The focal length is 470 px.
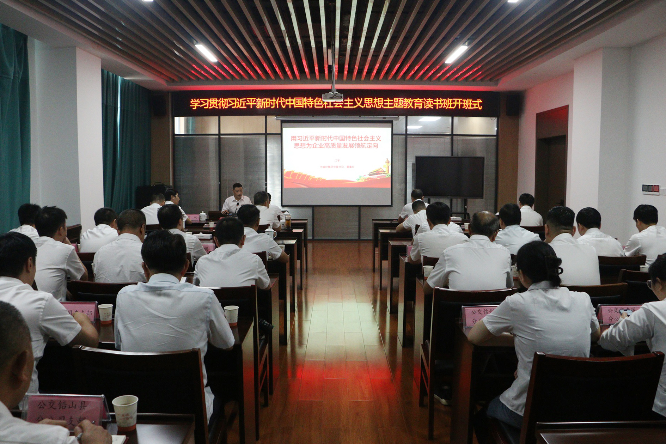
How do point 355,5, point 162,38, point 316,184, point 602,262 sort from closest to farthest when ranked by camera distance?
point 602,262 → point 355,5 → point 162,38 → point 316,184

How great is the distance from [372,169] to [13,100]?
5.68 m

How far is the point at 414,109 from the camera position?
8.23 meters

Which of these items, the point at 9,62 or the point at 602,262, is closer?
the point at 602,262

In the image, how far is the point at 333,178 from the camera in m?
8.88

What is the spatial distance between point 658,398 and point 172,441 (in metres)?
1.65

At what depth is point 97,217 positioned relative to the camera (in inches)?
150

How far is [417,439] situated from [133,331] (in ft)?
5.25

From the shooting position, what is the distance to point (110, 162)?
280 inches

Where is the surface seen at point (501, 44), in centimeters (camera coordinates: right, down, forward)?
(210, -221, 582)

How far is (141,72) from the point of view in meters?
7.00

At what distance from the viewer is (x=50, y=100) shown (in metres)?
5.65

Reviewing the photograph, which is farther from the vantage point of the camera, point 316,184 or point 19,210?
point 316,184

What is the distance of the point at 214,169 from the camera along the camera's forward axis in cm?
902

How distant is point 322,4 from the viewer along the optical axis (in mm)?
4324

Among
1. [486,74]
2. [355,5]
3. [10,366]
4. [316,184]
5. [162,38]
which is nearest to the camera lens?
[10,366]

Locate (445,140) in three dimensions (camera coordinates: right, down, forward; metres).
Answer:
(2.16, -1.57, 9.02)

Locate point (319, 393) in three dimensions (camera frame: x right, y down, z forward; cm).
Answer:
(-9, 110, 299)

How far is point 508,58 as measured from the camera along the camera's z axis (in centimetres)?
650

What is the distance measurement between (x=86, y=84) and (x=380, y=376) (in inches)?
203

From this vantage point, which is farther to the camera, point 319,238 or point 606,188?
point 319,238

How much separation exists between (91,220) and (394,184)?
529cm

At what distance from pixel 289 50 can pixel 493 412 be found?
5342 mm
